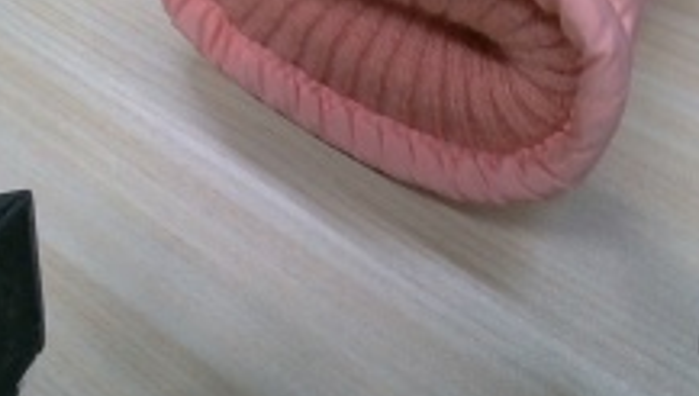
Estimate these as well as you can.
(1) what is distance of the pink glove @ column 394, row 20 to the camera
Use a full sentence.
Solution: The range from the camera to the pink glove @ column 394, row 20 is 12.1 centimetres.
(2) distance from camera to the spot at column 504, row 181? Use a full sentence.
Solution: The distance between the lens and the spot at column 504, row 181 is 12.0 centimetres.
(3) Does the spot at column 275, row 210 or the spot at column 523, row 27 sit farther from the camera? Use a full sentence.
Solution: Between the spot at column 275, row 210 and the spot at column 523, row 27, the greater distance from the camera belongs to the spot at column 275, row 210.
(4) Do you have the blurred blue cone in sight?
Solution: No
